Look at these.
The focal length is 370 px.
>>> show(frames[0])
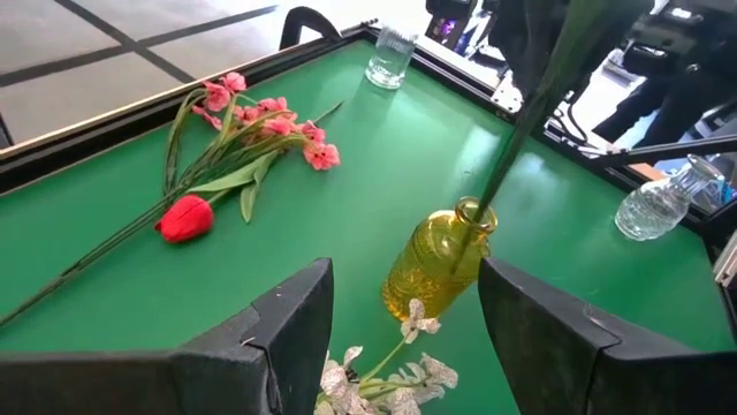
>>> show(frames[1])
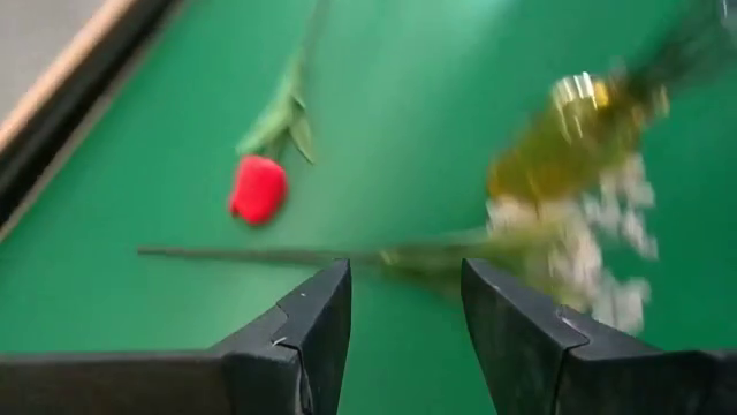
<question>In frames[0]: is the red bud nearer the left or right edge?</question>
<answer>Left.</answer>
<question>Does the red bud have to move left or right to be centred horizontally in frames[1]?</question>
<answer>Right.</answer>
